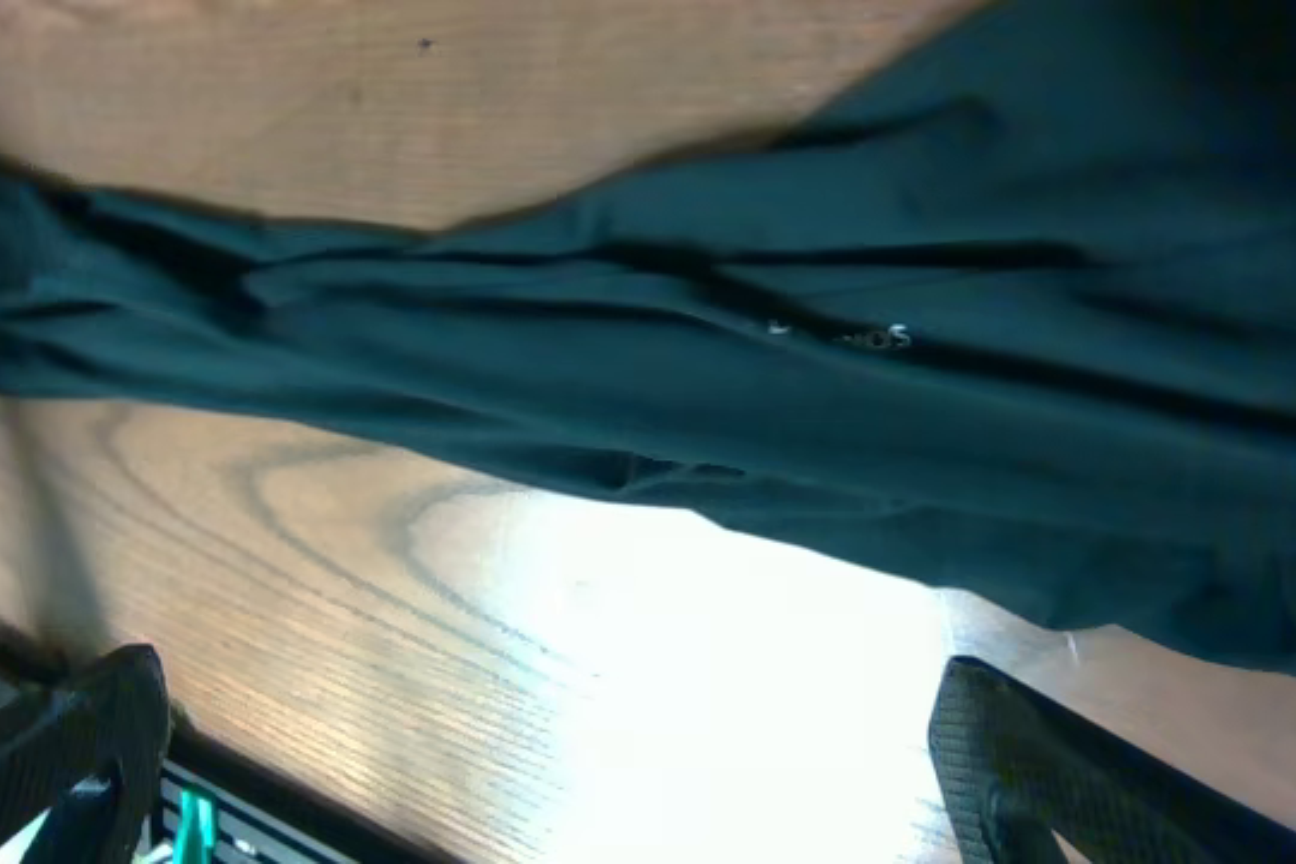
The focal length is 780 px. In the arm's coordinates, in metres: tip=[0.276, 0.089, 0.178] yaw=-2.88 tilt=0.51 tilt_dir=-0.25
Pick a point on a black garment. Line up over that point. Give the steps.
Black garment: pixel (922, 339)
Going straight down, the gripper lands at: (786, 457)
Offset right in the picture: about 0.035 m
Offset up in the picture: about 0.037 m
Picture right, in the arm's axes = (cos(yaw), sin(yaw)) = (cos(-2.88), sin(-2.88)) = (-0.966, -0.259)
Picture up, in the arm's axes = (-sin(yaw), cos(yaw)) = (0.259, -0.966)
Move = offset right * picture right + offset up * picture up = 0.035 * (-0.966, -0.259) + 0.037 * (0.259, -0.966) = (-0.024, -0.045) m
Goal = tip + move = (0.276, 0.089) + (-0.024, -0.045) = (0.252, 0.044) m
Length of the move = sqrt((-0.024)^2 + (-0.045)^2) = 0.051 m
Lined up before moving (within 0.02 m)? 0.051 >= 0.02, so no
